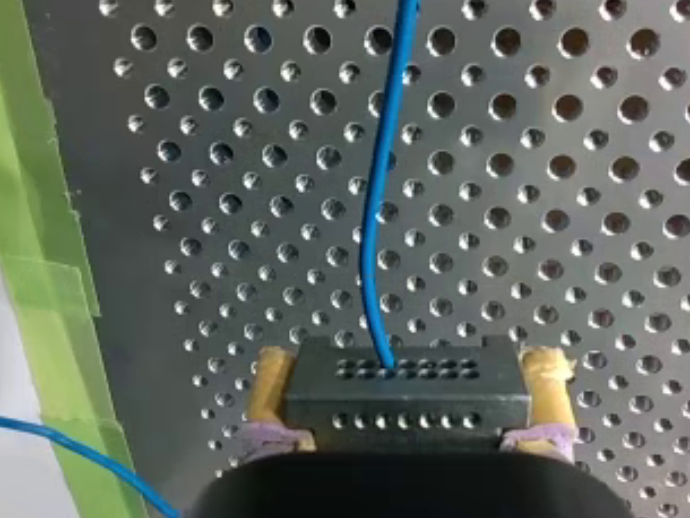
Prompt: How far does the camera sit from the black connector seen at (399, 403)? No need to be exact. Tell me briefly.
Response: Estimated at 0.12 meters.

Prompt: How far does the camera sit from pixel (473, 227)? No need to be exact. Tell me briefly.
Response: Estimated at 0.24 meters.

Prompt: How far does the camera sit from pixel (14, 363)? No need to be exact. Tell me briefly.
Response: Estimated at 0.34 meters.

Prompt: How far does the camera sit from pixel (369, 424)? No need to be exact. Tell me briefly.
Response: Estimated at 0.12 meters.

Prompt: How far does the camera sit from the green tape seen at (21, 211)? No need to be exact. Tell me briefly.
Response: Estimated at 0.29 meters.

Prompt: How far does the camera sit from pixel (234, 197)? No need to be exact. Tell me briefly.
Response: Estimated at 0.26 meters.

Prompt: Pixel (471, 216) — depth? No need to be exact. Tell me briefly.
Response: About 0.24 meters from the camera.

